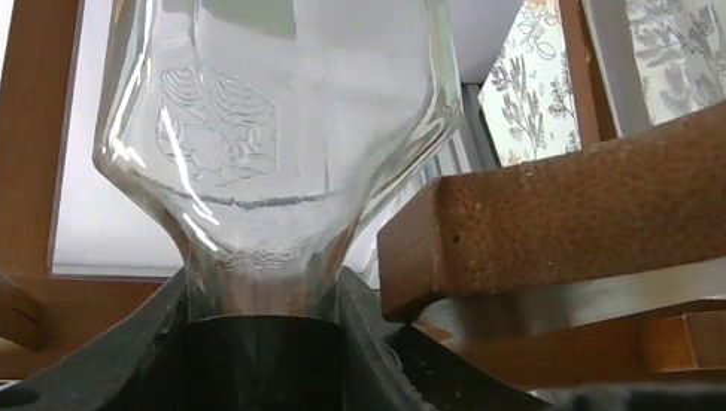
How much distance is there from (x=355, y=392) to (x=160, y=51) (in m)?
0.064

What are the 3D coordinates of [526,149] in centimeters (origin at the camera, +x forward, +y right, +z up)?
(38.1, 9.1, 3.2)

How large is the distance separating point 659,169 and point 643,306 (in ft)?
0.084

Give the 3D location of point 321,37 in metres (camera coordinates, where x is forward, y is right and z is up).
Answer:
(0.110, -0.007, 0.029)

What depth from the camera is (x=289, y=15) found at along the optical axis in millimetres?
109

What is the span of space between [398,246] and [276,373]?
0.099 feet

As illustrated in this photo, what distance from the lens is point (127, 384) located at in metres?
0.073

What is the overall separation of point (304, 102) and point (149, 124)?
0.026 metres

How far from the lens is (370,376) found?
0.085 m

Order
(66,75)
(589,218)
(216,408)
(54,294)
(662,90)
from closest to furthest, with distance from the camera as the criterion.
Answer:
(589,218)
(216,408)
(54,294)
(66,75)
(662,90)

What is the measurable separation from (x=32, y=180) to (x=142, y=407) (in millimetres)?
135

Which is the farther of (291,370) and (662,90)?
(662,90)

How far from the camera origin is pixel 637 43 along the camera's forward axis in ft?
0.872

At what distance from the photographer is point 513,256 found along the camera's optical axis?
77 millimetres

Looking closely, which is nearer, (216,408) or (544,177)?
(544,177)

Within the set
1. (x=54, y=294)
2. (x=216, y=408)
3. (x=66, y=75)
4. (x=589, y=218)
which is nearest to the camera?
(x=589, y=218)

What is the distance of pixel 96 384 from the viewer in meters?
0.074

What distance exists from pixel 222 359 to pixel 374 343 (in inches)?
1.00

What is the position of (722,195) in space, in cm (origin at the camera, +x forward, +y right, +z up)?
(6.6, 3.4, 0.1)

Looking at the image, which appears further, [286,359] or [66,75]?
[66,75]

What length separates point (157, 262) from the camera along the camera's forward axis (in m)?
0.658

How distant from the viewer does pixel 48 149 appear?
7.34 inches

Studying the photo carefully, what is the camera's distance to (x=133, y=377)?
77 mm
